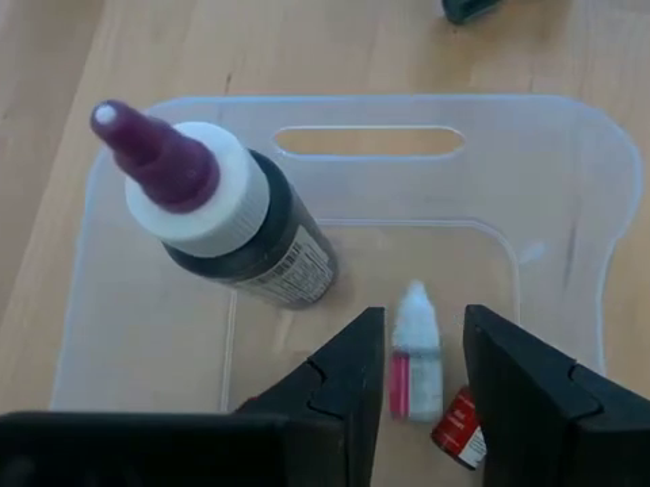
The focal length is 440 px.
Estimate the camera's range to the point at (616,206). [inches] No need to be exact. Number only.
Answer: 7
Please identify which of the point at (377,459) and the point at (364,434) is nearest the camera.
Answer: point at (364,434)
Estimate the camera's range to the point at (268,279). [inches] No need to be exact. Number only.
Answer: 5
